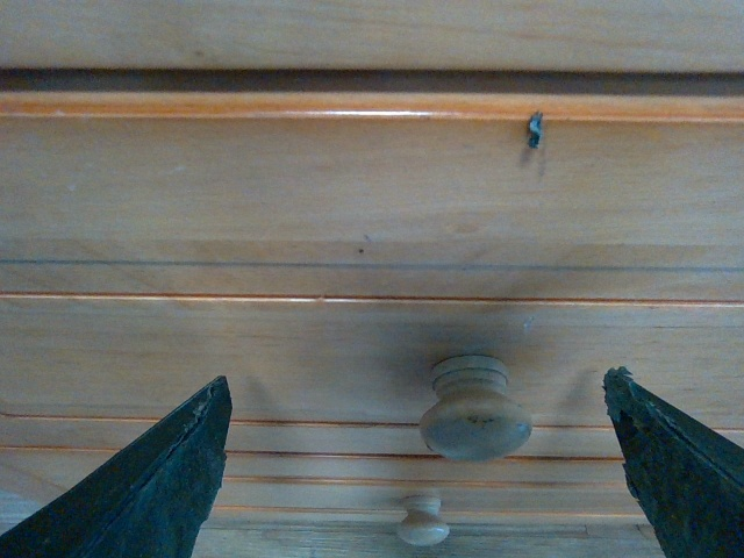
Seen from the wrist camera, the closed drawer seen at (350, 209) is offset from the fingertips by 1 cm left.
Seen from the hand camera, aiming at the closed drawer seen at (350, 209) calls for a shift up.
